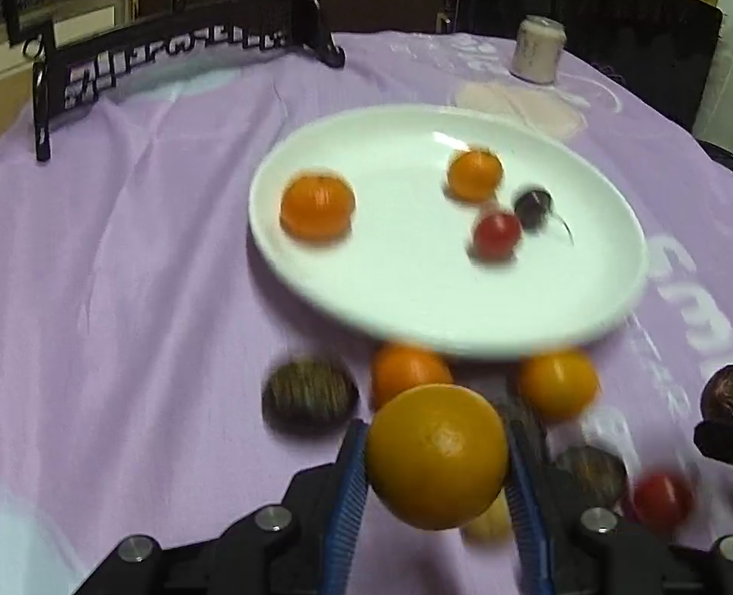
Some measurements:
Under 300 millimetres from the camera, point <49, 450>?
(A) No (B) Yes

B

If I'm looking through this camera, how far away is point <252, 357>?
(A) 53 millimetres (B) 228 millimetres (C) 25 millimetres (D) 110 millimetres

B

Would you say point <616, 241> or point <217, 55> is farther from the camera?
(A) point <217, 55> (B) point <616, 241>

A

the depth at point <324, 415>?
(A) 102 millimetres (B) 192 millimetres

B

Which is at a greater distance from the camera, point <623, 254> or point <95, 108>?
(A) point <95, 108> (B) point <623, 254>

A

